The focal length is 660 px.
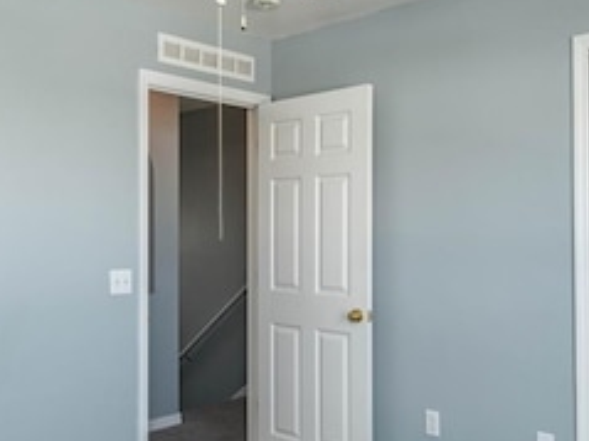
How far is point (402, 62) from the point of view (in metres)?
3.27

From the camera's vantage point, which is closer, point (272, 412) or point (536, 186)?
point (536, 186)

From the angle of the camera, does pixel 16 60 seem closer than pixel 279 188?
Yes

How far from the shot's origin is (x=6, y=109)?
2.71m

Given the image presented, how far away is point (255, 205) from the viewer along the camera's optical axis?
3.69m

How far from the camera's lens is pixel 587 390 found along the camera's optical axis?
2.63 meters

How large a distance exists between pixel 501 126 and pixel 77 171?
6.16 ft

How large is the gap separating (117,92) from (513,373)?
7.17 ft

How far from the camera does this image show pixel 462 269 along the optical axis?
3.01 m

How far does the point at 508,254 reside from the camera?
2.87 metres

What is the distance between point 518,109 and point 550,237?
57 cm

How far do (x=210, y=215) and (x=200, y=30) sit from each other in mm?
2675

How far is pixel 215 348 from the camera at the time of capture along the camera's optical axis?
18.5 feet

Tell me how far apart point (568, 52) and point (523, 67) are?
0.61ft

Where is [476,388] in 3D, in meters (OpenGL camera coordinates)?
(0.82, -0.76, -2.94)

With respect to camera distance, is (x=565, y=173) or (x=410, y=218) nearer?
(x=565, y=173)

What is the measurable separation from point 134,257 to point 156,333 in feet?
5.27

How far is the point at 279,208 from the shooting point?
11.7ft

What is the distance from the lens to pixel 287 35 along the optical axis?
3749 millimetres

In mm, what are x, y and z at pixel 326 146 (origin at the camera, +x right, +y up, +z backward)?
(160, 365, -3370)

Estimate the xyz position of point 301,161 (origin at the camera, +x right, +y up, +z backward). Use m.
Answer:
(0.04, 0.30, -3.48)
